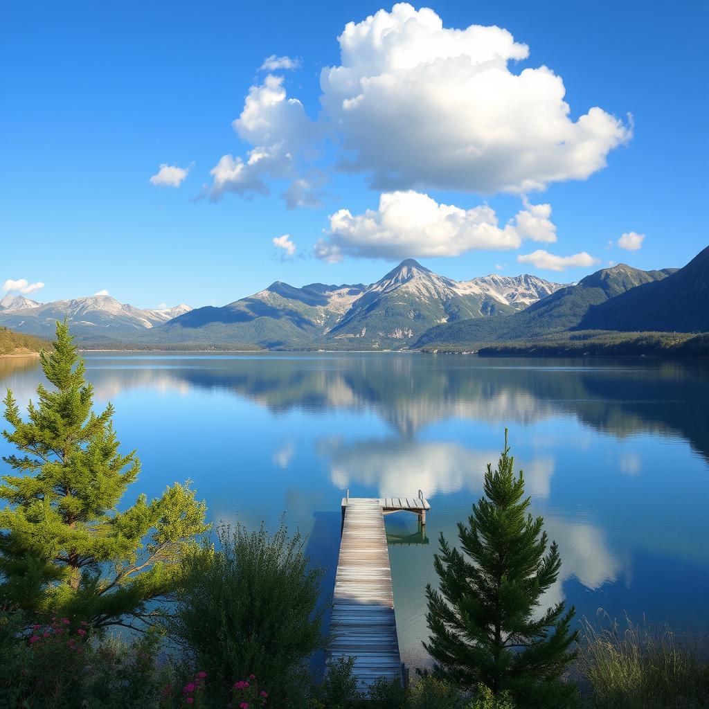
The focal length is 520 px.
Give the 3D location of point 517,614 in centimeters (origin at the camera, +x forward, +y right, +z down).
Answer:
(1366, 426, 679)

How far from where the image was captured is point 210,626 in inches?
519

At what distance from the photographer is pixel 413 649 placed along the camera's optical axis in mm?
19906

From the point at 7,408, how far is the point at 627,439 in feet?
216

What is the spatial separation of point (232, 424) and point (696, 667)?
68107 mm

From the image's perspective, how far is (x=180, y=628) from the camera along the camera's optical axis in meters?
14.1

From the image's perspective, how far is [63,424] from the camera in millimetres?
20703

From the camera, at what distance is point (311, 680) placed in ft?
44.9

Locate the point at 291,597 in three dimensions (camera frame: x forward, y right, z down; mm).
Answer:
(13797, -1653, 6402)

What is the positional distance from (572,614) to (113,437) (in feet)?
57.5

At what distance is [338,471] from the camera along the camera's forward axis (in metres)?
50.8

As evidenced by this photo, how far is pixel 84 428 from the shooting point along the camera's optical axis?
21688 millimetres

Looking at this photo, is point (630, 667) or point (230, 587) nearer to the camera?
point (230, 587)

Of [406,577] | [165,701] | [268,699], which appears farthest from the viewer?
[406,577]

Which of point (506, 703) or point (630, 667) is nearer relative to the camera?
point (506, 703)

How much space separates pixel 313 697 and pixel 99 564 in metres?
17.0

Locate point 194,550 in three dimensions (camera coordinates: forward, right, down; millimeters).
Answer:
(19750, -6027, 7412)

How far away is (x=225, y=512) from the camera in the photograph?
123 feet

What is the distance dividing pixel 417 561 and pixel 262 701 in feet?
64.3

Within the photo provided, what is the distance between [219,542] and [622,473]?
130ft

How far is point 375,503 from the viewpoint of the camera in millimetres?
35125

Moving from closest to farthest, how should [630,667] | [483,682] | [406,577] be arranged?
[483,682] → [630,667] → [406,577]

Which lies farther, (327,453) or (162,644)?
(327,453)
